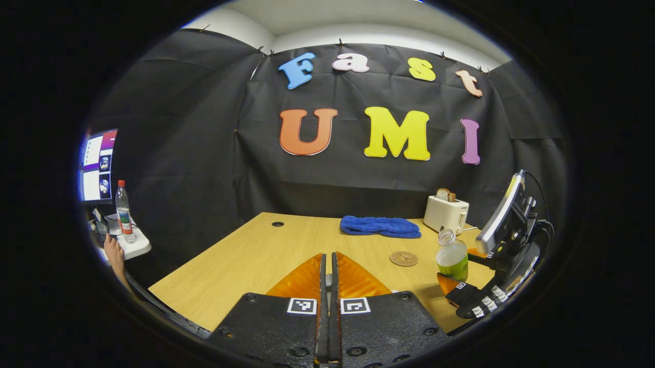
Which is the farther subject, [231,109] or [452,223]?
[231,109]

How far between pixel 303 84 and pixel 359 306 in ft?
3.544

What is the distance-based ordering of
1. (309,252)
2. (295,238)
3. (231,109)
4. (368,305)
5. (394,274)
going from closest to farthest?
(368,305) < (394,274) < (309,252) < (295,238) < (231,109)

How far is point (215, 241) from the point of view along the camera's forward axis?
2.264 feet

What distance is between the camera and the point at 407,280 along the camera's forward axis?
0.297 metres

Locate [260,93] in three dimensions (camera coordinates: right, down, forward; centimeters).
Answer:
(-41.7, -66.0, 80.8)

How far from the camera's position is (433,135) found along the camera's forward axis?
0.664m

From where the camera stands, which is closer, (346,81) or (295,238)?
(295,238)

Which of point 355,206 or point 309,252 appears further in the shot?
point 355,206

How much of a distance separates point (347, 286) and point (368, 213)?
27.41 inches

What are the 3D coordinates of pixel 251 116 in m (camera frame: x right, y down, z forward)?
(-0.441, -0.461, 0.800)

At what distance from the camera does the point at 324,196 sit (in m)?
0.773

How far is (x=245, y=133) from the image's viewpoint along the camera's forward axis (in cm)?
79.7

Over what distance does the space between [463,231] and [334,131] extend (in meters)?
0.832

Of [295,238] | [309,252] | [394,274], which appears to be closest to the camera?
[394,274]

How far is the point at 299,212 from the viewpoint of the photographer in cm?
81.0

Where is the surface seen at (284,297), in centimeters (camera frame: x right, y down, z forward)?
(-2.4, 7.0, 6.8)

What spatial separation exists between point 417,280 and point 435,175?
593mm

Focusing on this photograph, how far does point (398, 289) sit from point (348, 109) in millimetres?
864

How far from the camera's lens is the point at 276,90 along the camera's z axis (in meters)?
0.822

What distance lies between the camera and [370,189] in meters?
0.735

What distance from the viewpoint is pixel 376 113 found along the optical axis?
28.36 inches

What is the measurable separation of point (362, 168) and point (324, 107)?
0.426m
